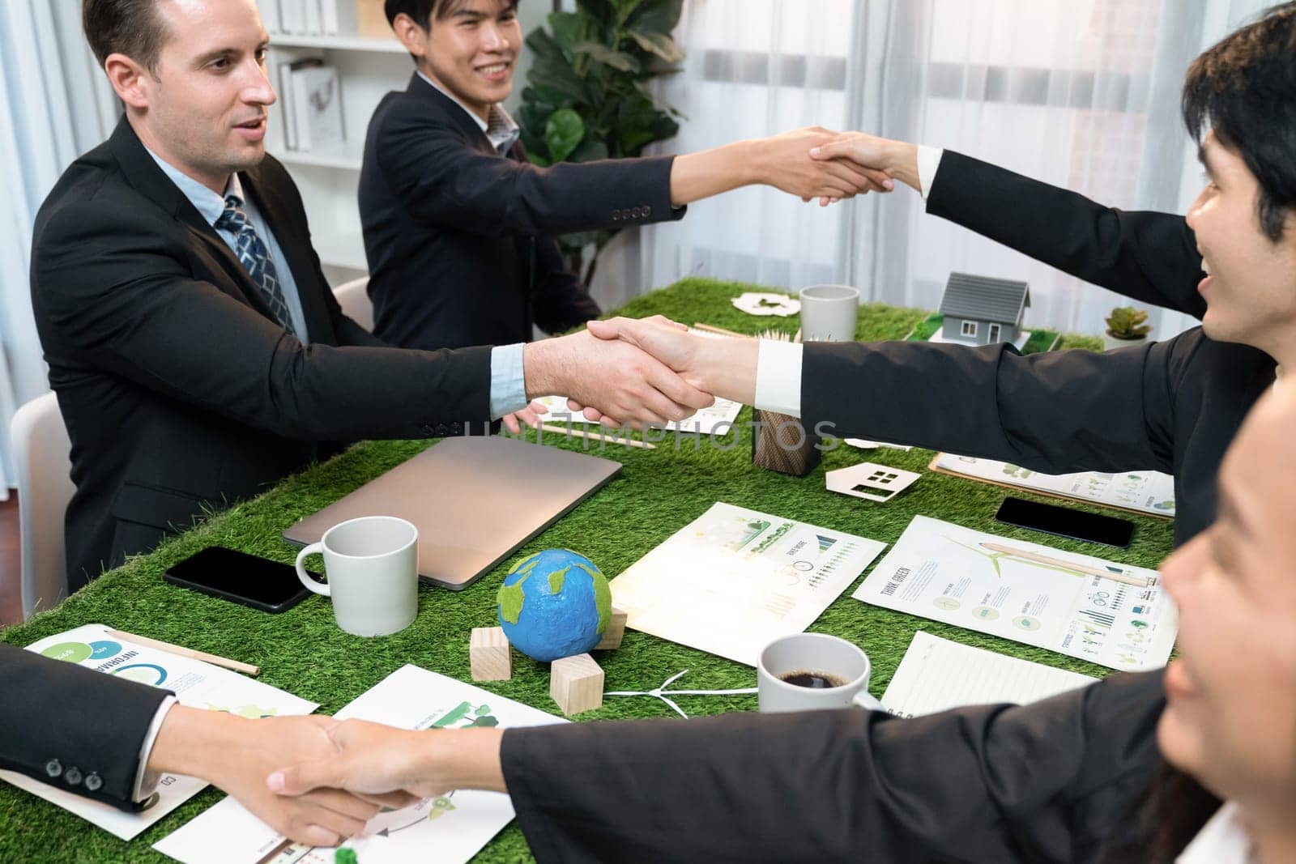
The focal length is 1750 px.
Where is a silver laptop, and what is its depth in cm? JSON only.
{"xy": [471, 501], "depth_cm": 175.0}
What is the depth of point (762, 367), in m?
1.793
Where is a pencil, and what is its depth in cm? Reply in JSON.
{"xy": [1068, 565], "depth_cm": 163.7}
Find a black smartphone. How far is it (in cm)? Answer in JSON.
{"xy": [240, 579], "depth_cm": 160.5}
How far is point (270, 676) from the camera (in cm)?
147.5
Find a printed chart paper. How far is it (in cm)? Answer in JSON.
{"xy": [1024, 596], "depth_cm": 158.6}
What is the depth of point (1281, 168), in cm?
143.4
